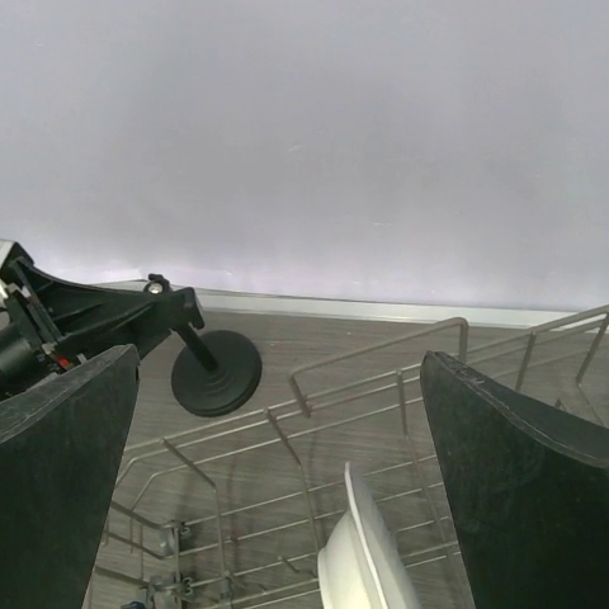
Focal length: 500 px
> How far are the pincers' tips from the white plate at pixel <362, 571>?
174 millimeters from the fingertips.
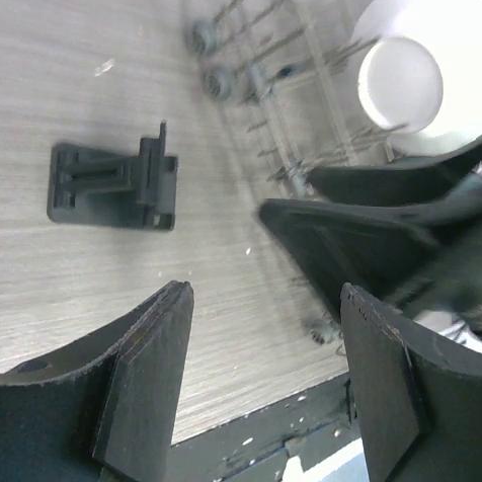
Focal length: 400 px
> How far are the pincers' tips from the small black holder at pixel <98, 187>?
237 millimeters from the fingertips.
